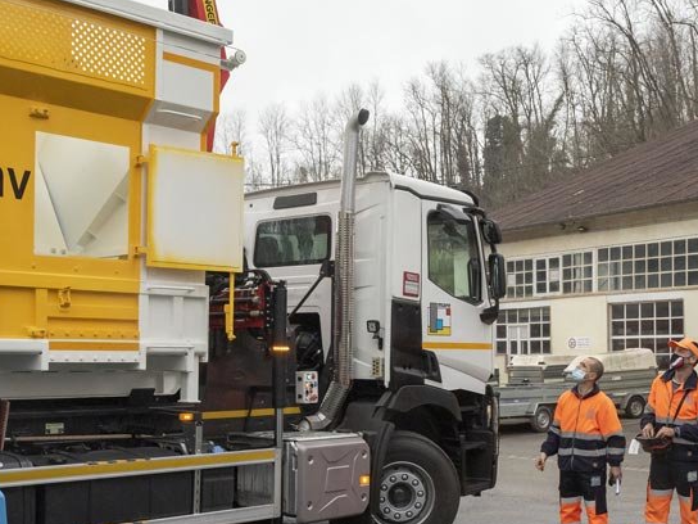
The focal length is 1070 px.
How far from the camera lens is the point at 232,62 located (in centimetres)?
712

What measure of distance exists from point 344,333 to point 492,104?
47.8 meters

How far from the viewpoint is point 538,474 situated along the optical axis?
1473cm

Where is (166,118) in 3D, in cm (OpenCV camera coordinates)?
(-114, -89, 661)

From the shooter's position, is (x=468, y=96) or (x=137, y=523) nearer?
(x=137, y=523)

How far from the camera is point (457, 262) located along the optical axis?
9.18 metres

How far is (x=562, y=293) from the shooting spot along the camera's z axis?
25377 millimetres

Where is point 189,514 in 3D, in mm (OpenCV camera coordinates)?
(-1009, 1591, 6735)

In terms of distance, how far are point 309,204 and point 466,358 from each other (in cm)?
189

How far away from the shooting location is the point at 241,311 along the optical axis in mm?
7382

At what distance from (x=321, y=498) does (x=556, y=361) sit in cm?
1738

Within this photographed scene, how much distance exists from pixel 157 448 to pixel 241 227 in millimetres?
1487

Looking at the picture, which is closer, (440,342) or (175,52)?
(175,52)

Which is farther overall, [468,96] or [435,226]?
[468,96]

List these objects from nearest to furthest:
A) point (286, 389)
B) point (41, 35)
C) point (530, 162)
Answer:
point (41, 35), point (286, 389), point (530, 162)

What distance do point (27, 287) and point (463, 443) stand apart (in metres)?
4.47

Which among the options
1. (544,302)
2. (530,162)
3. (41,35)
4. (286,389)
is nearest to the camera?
(41,35)

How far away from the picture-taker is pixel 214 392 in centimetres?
744

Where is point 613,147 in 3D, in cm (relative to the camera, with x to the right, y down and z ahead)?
(1085, -470, 4374)

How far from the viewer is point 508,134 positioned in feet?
172

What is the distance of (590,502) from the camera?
8029 mm

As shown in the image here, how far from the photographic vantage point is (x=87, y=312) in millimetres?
6085

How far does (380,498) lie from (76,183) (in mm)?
3591
